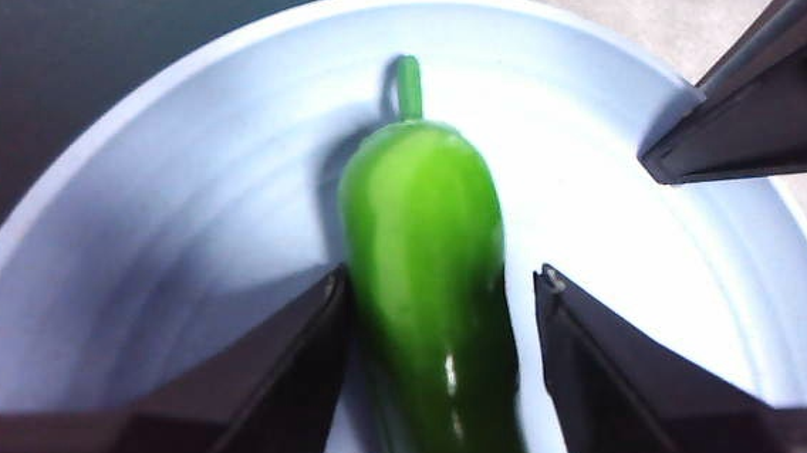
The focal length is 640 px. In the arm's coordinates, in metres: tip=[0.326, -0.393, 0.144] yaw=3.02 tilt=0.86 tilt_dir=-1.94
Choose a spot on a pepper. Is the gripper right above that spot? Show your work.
Pepper: pixel (426, 242)
Going straight down, the gripper lands at: (443, 287)
Gap right in the image ≈ -0.007 m
Gap up in the image ≈ 0.003 m
Image right, in the arm's axes = (cos(yaw), sin(yaw)) = (cos(3.02), sin(3.02)) = (-0.993, 0.121)
Image up, in the arm's axes = (-sin(yaw), cos(yaw)) = (-0.121, -0.993)
Move = gap right · image right + gap up · image up = -0.007 · (-0.993, 0.121) + 0.003 · (-0.121, -0.993) = (0.007, -0.004) m
Target = tip + move = (0.326, -0.393) + (0.007, -0.004) = (0.333, -0.397) m
Length of the move = √(0.007² + (-0.004)²) = 0.008 m
Lined up (within 0.02 m)? 0.008 < 0.02, so yes
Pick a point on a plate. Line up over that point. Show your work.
Plate: pixel (192, 213)
Going straight down, the gripper lands at: (443, 287)
Gap right in the image ≈ -0.051 m
Gap up in the image ≈ 0.015 m
Image right, in the arm's axes = (cos(yaw), sin(yaw)) = (cos(3.02), sin(3.02)) = (-0.993, 0.121)
Image up, in the arm's axes = (-sin(yaw), cos(yaw)) = (-0.121, -0.993)
Move = gap right · image right + gap up · image up = -0.051 · (-0.993, 0.121) + 0.015 · (-0.121, -0.993) = (0.049, -0.021) m
Target = tip + move = (0.326, -0.393) + (0.049, -0.021) = (0.375, -0.414) m
Length of the move = √(0.049² + (-0.021)²) = 0.053 m
Lined up before moving (within 0.02 m)? 0.053 ≥ 0.02, so no
